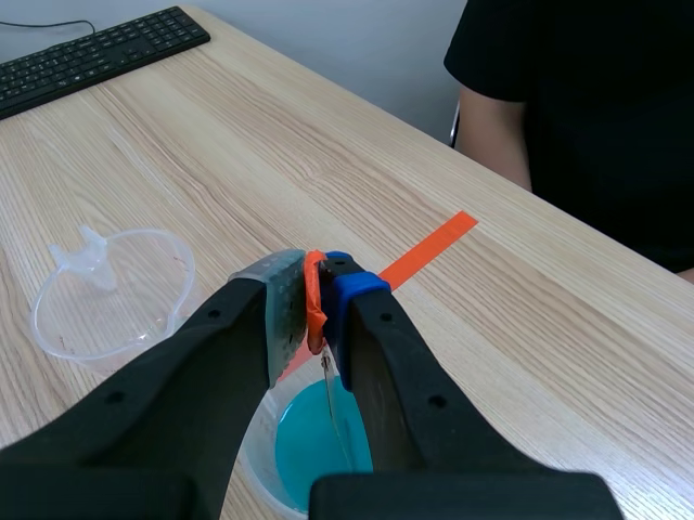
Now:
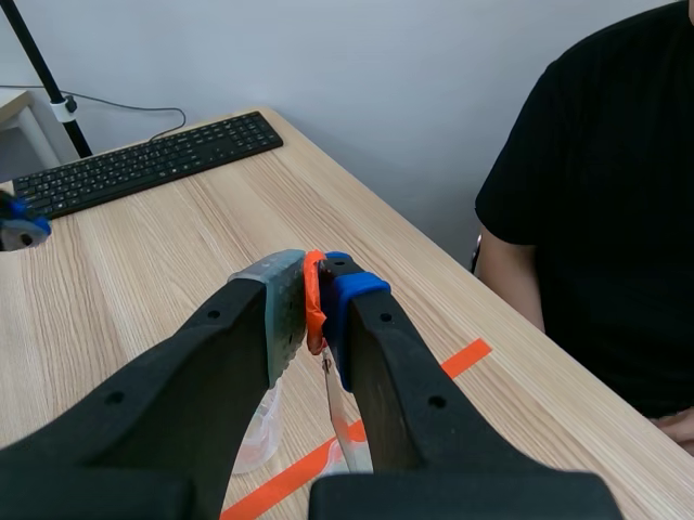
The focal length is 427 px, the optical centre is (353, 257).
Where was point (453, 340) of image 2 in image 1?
[430, 217]
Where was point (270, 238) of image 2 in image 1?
[199, 136]
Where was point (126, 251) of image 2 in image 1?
[20, 171]
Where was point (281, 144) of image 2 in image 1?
[207, 38]
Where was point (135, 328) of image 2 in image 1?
[31, 254]
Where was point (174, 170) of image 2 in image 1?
[77, 78]
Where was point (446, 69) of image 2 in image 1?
out of view
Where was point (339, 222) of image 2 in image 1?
[282, 110]
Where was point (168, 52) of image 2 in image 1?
out of view
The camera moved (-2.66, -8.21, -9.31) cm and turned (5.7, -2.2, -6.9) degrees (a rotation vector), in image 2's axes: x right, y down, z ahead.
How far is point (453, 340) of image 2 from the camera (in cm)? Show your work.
Same point in image 1: (430, 217)
Lens distortion: small
With the camera's turn undone = (430, 217) rotated by (-5.7, 2.2, 6.9) degrees = (448, 270)
Disparity in y = 270 − 340 = -70 px
Pixels from centre = 270 − 257 = 13 px
Depth = (focal length × move down − pixels from centre × move ahead) ÷ disparity = (427 × (-8.21) − 13 × (-9.31)) ÷ (-70) = (-3505.67 − (-121.03)) ÷ (-70) = -3384.64 ÷ (-70) = 48.4 cm
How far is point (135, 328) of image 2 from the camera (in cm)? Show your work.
Same point in image 1: (31, 254)
Lens distortion: small
With the camera's turn undone = (31, 254) rotated by (-5.7, 2.2, 6.9) degrees = (56, 259)
Disparity in x = 56 − 135 = -79 px
Pixels from centre = 56 − 353 = -297 px
Depth = (focal length × move right − pixels from centre × move ahead) ÷ disparity = (427 × (-2.66) − (-297) × (-9.31)) ÷ (-79) = (-1135.82 − 2765.07) ÷ (-79) = -3900.89 ÷ (-79) = 49.4 cm
